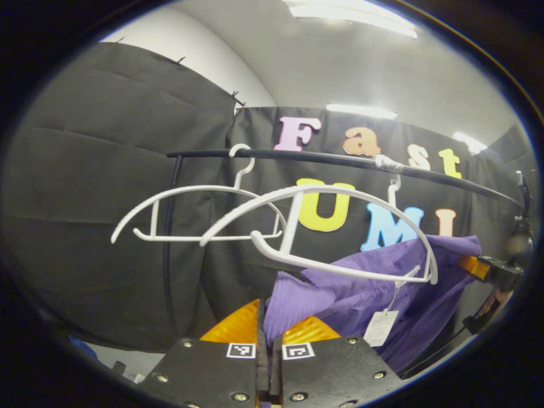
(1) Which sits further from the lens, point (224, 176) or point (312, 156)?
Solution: Point (224, 176)
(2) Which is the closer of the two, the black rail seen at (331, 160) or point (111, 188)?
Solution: The black rail seen at (331, 160)
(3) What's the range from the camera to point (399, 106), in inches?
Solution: 77 inches
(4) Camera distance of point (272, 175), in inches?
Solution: 40 inches
